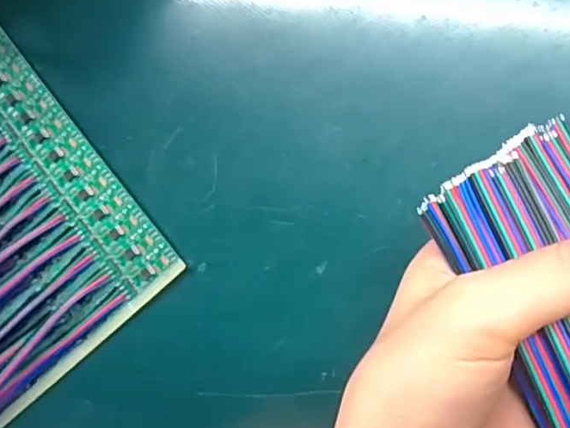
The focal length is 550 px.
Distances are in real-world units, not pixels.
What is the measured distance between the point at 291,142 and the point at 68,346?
0.140m

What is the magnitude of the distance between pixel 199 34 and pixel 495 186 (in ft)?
0.534

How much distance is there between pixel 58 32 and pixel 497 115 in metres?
0.218

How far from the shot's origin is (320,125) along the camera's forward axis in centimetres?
25.3

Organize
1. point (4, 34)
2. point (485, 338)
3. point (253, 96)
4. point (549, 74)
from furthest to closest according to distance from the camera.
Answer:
1. point (4, 34)
2. point (253, 96)
3. point (549, 74)
4. point (485, 338)

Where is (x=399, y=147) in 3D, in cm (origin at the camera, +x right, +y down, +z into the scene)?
(5.3, -3.0, 24.7)

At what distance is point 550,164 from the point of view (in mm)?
172

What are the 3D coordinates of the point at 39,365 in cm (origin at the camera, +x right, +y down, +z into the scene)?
(-11.0, 6.9, 27.7)

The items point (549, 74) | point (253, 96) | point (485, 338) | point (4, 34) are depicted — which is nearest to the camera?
point (485, 338)

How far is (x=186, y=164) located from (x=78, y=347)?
0.328ft

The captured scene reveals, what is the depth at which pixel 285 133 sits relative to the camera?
0.258m

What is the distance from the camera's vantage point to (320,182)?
25.3 cm

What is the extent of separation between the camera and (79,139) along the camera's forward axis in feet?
0.910

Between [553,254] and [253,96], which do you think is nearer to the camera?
[553,254]

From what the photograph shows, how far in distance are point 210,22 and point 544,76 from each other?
0.513ft

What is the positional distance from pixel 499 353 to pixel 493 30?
152mm

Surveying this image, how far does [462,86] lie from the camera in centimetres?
23.9

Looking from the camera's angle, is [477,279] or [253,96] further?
[253,96]

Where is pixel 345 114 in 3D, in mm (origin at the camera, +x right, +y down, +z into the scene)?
(28, -46, 249)

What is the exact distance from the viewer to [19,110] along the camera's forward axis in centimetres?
28.1

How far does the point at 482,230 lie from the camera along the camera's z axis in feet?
0.565

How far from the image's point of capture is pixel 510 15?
23.3 centimetres

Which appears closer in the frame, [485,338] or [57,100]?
[485,338]
